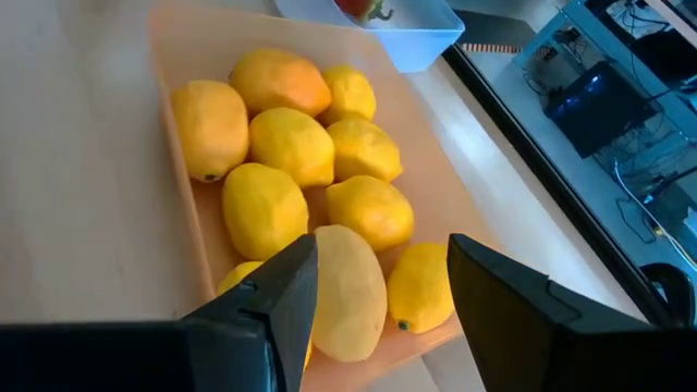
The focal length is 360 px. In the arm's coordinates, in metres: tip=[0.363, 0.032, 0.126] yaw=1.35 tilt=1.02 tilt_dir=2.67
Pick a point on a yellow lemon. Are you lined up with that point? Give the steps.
Yellow lemon: at (291, 141)
Where the gripper would land if lowered vertically: (281, 346)
Gap right in the image ~ -0.017 m, ignoring height (the point only appears right of the landing spot because of the viewpoint)
Gap up in the image ~ 0.120 m
Image right, in the arm's axes = (cos(yaw), sin(yaw)) = (cos(1.35), sin(1.35)) = (0.219, 0.976)
Image up, in the arm's axes = (-sin(yaw), cos(yaw)) = (-0.976, 0.219)
Move = gap right * image right + gap up * image up = -0.017 * (0.219, 0.976) + 0.120 * (-0.976, 0.219) = (-0.121, 0.010) m
Goal = tip + move = (0.363, 0.032) + (-0.121, 0.010) = (0.242, 0.042) m
Distance to move = sqrt((-0.121)**2 + 0.010**2) = 0.121 m
Lined up (within 0.02 m)? 0.121 >= 0.02, so no
